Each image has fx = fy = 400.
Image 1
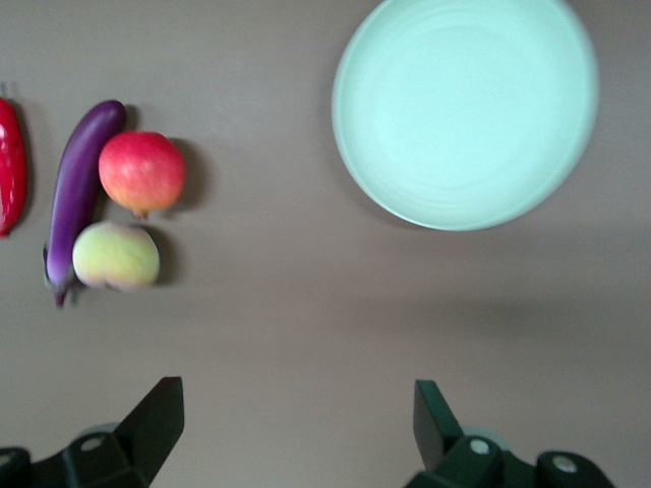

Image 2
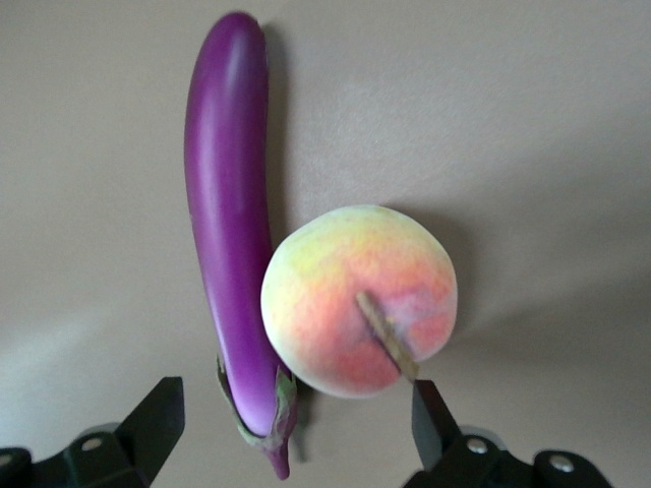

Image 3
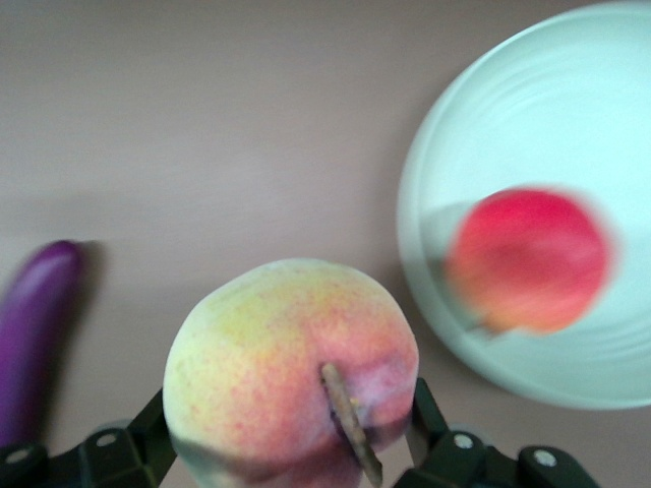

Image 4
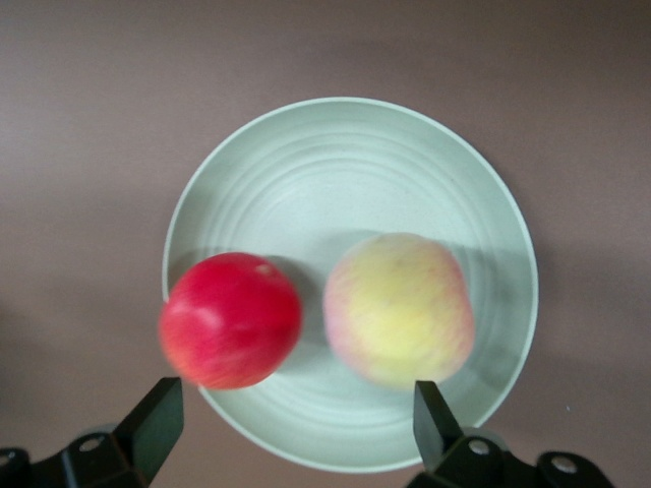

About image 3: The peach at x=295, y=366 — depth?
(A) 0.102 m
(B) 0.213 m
(A)

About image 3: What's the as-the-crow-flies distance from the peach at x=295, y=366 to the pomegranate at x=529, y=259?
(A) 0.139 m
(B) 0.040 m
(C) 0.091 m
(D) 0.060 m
(A)

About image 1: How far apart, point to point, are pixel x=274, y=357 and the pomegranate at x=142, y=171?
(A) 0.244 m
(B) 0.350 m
(A)

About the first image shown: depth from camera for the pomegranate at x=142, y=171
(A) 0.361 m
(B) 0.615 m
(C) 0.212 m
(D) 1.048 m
(A)

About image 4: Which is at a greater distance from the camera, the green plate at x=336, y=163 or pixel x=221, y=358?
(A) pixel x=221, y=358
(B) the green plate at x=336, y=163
(B)

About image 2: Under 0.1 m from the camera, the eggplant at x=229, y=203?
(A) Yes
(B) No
(B)

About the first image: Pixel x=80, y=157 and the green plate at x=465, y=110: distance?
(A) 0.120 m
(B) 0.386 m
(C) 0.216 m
(B)

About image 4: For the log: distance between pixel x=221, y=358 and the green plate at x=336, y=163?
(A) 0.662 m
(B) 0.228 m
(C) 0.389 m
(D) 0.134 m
(D)

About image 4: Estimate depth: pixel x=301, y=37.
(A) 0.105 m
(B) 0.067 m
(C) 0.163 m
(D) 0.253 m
(D)

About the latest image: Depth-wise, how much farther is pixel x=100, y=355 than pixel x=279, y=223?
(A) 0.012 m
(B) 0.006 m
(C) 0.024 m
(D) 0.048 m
(D)

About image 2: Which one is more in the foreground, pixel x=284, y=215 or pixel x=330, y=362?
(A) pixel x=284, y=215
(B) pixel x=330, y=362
(B)

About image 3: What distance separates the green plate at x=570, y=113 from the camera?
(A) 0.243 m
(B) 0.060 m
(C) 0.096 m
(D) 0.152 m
(A)

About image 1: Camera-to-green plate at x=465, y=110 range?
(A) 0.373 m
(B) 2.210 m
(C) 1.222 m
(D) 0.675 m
(A)

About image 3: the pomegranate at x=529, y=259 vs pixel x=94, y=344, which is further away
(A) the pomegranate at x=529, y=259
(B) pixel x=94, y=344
(B)

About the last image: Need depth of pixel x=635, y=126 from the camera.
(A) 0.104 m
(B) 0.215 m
(B)

